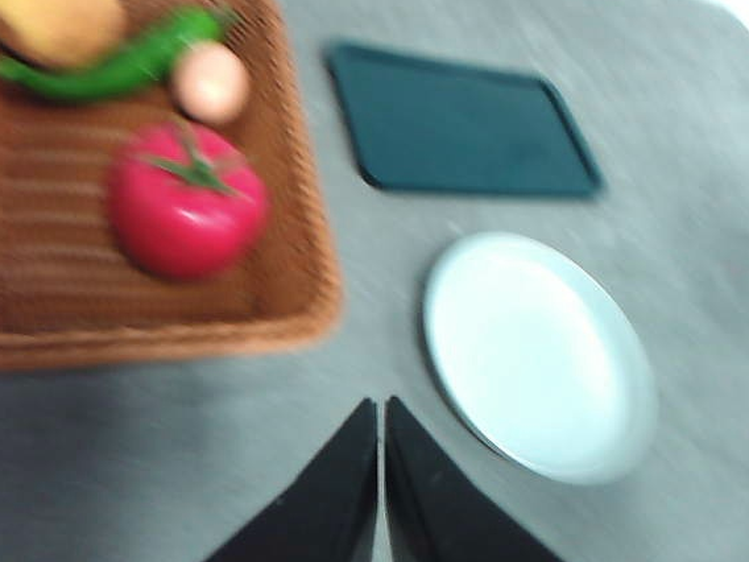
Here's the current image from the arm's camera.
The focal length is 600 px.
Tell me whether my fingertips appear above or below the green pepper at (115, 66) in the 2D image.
below
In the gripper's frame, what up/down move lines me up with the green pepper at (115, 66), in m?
up by 0.059 m
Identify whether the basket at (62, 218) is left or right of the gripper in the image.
left
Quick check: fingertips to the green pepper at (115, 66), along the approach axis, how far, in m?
0.294 m
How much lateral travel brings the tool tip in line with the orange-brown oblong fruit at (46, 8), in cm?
left by 18.4 cm
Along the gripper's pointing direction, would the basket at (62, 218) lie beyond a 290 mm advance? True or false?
false
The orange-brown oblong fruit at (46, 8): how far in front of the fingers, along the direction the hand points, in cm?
25.3 cm
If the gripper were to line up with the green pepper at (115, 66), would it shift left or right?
left
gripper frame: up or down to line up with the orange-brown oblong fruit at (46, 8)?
up
